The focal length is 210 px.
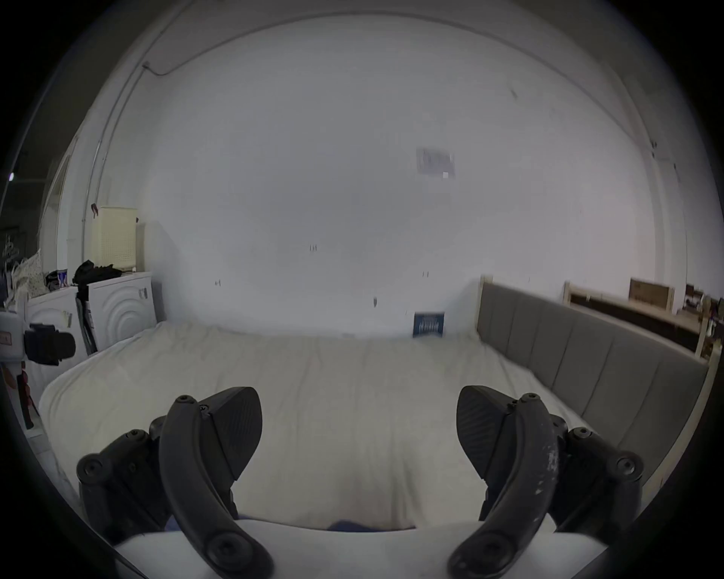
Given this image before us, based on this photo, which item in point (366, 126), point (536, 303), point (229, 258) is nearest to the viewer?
point (536, 303)

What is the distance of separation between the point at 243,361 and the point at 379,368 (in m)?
0.554

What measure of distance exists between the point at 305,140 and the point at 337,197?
0.423 metres

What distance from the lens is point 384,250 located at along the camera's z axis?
3.680ft

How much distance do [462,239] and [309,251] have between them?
2.807 feet

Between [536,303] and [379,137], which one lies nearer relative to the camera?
[536,303]

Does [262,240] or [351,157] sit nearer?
[351,157]

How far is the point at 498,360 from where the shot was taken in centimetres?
72.4

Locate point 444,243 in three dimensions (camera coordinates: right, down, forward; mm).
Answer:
(455, -256, 1111)

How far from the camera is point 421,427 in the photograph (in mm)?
465

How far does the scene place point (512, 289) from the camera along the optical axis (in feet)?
2.595

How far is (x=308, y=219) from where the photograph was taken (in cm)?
109.8

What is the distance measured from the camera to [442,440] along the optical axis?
0.410 meters

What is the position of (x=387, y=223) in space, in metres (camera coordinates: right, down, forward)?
(0.131, -0.355, 1.099)

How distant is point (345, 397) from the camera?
0.599 metres

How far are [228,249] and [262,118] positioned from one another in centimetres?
88.2

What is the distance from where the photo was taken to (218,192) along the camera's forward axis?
1068 millimetres

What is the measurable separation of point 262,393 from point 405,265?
904 millimetres

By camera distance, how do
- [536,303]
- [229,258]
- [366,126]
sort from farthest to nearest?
[229,258] > [366,126] > [536,303]

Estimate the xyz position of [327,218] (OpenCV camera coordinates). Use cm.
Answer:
(-18.5, -38.1, 109.7)

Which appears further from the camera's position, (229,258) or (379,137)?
(229,258)

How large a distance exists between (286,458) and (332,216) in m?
1.062

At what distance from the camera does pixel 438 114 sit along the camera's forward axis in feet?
3.193
